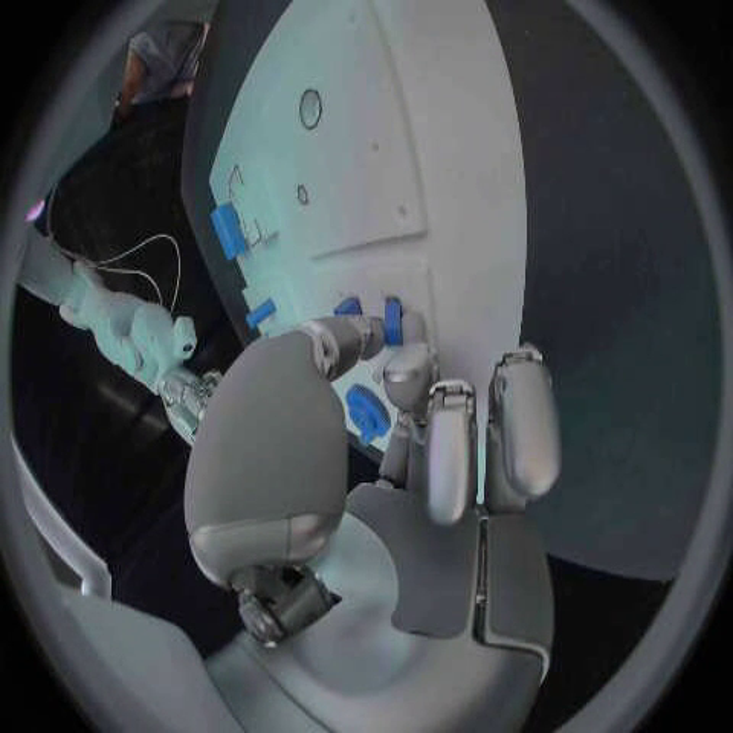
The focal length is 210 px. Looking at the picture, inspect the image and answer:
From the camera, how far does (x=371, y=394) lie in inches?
8.77

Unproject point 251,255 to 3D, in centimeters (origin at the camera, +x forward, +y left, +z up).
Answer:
(24.3, 16.5, 12.2)

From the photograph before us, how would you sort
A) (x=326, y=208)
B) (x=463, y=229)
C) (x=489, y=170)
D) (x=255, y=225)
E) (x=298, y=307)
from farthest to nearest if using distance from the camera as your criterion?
(x=298, y=307), (x=255, y=225), (x=326, y=208), (x=463, y=229), (x=489, y=170)

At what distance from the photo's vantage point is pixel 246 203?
0.159 m

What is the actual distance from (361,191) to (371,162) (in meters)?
0.016

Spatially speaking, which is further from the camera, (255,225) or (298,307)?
(298,307)

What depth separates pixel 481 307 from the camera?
103mm

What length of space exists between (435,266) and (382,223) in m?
0.036

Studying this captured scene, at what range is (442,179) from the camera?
0.266 feet

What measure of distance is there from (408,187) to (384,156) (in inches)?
0.74

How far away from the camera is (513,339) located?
0.324 ft

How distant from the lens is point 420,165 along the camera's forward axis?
0.083m

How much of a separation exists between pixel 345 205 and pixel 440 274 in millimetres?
67

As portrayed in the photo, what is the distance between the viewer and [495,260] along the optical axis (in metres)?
0.086

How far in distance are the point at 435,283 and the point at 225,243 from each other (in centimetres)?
25.9

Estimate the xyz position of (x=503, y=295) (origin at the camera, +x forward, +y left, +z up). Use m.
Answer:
(0.092, -0.068, 0.029)

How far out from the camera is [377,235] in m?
0.112

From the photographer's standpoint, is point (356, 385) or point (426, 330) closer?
point (426, 330)

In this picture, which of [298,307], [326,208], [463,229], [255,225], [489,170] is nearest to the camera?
[489,170]

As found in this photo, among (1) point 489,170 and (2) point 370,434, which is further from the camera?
(2) point 370,434

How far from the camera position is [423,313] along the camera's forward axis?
0.124 metres

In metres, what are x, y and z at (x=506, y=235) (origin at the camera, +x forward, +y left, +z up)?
(0.077, -0.063, 0.049)
